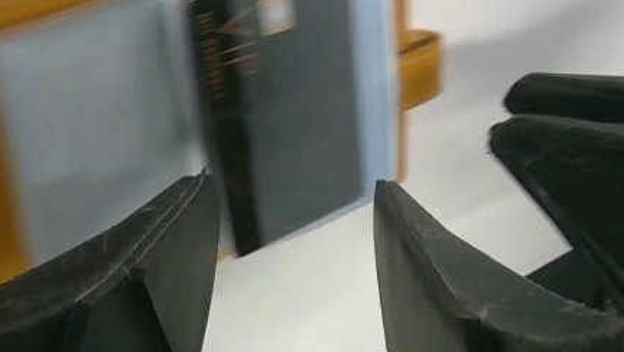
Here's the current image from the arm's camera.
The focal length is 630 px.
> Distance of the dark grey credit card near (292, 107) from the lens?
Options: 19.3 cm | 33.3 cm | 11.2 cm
19.3 cm
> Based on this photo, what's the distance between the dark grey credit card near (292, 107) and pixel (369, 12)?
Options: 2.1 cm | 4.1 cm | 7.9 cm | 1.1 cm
4.1 cm
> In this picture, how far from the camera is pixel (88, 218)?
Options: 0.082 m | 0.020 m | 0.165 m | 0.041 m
0.165 m
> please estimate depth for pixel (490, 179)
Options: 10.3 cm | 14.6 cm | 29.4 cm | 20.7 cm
29.4 cm
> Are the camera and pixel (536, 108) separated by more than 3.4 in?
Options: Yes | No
Yes
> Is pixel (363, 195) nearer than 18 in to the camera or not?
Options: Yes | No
Yes
